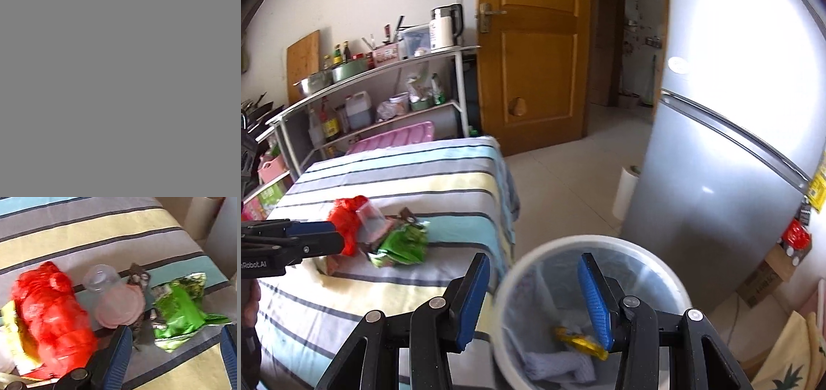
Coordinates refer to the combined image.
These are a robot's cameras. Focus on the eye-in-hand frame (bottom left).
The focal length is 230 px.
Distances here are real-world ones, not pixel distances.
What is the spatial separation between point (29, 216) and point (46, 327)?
20.3 cm

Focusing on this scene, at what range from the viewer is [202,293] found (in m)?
0.204

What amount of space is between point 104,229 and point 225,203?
630 mm

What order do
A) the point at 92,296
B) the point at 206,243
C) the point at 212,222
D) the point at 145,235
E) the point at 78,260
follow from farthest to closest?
the point at 212,222
the point at 206,243
the point at 145,235
the point at 78,260
the point at 92,296

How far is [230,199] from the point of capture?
673mm

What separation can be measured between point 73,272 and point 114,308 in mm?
68

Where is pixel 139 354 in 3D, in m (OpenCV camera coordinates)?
(0.016, 0.052, 0.188)

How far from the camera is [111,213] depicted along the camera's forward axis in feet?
0.976

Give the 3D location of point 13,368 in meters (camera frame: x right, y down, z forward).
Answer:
(-0.092, 0.063, 0.170)

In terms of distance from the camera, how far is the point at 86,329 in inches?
5.62

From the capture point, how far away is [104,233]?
0.893 ft

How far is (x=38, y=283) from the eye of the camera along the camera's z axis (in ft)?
0.530

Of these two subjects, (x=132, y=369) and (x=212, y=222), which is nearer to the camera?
(x=132, y=369)

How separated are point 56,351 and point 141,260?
154mm

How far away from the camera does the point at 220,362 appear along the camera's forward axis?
185 mm

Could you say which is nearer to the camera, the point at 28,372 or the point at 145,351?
the point at 28,372

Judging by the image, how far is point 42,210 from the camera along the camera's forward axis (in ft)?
0.955

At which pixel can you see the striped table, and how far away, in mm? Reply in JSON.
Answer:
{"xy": [69, 234], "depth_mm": 268}
